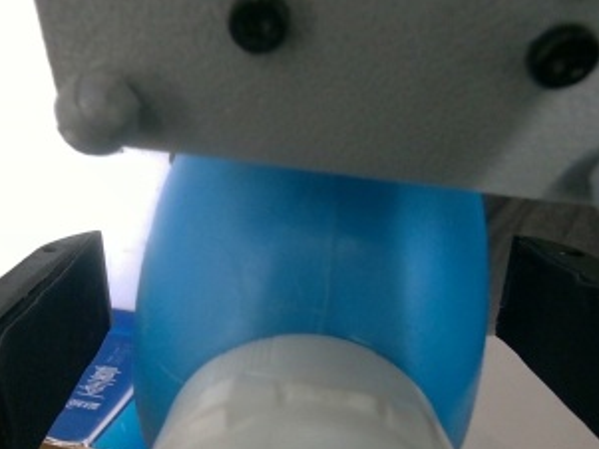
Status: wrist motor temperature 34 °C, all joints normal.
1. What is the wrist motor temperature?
The wrist motor temperature is 34 °C.
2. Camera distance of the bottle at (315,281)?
6.6 cm
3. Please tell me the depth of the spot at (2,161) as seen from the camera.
35.2 cm
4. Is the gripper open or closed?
The gripper is open, with its two black fingers spread apart.
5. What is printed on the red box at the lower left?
The box at the lower left is blue, not red, and its pale print is too blurry to read.
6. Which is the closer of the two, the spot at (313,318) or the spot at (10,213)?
The spot at (313,318)
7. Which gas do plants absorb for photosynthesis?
Plants absorb carbon dioxide for photosynthesis.
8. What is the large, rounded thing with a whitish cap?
It looks like a plastic bottle.
